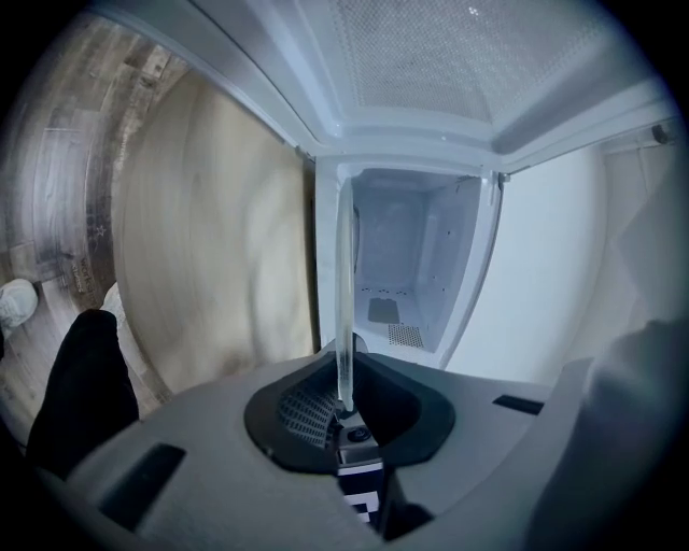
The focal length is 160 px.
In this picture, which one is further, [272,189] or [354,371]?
[272,189]

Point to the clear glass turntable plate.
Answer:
[345, 292]

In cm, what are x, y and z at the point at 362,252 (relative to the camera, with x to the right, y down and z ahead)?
(5.0, -6.2, 46.1)

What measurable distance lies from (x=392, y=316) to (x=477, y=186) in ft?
0.94

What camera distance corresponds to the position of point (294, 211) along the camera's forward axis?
0.18m

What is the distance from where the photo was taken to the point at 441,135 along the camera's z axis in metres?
0.10

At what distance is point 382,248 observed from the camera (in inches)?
17.46

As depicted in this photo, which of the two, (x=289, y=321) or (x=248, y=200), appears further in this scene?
(x=289, y=321)

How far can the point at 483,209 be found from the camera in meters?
0.15

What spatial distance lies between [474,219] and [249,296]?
261 millimetres

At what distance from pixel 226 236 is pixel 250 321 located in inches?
3.01

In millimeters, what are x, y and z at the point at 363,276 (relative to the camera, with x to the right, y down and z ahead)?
(55, 7, 485)

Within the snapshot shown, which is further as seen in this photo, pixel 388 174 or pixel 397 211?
pixel 397 211

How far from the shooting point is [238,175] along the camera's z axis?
0.304 feet

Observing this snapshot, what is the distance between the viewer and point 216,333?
3.67 inches

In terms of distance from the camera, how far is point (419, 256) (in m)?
0.42

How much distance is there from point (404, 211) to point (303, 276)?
0.32 metres

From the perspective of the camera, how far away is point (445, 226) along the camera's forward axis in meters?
0.28
